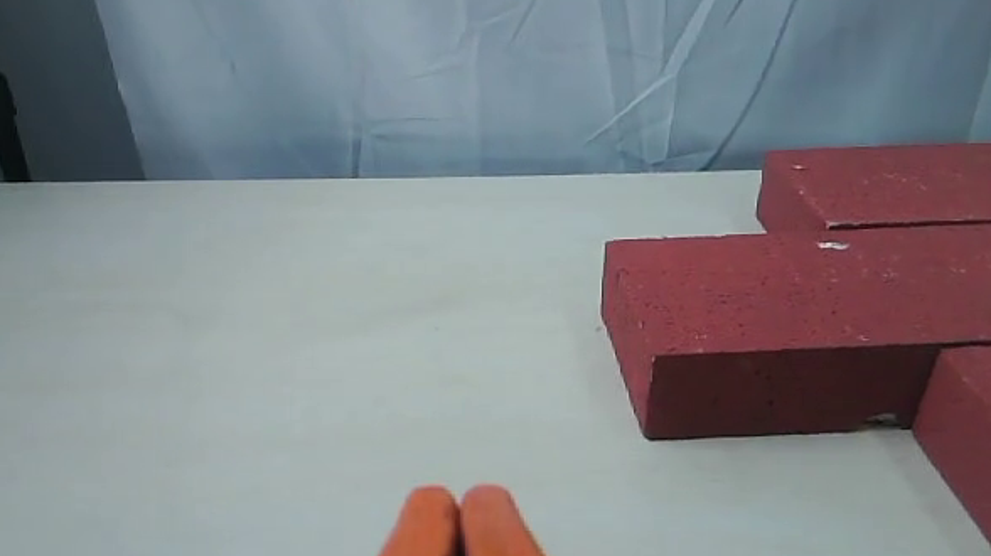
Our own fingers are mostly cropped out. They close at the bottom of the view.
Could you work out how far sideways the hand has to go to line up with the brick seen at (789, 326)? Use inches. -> Right 6.2 inches.
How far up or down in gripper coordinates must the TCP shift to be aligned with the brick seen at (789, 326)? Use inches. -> Down 2.5 inches.
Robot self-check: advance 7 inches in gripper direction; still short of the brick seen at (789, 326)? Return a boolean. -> True
